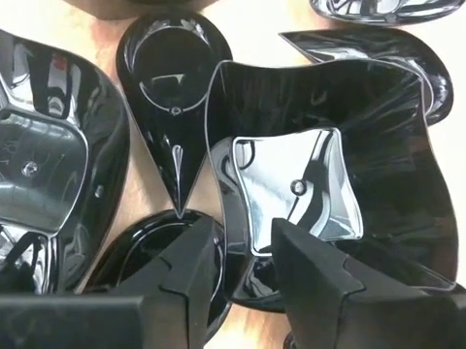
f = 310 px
the teardrop dish at [169, 88] side relative to gripper (left/right): left
the square dish at [295, 195] forward separation from the fingertips along the tool axis (mm): 34
approach-axis distance from the jaw tips to the teardrop dish at [169, 88] (mm): 51
the square dish at [295, 195] lateral displacement from the gripper axis (mm): 27 to the right
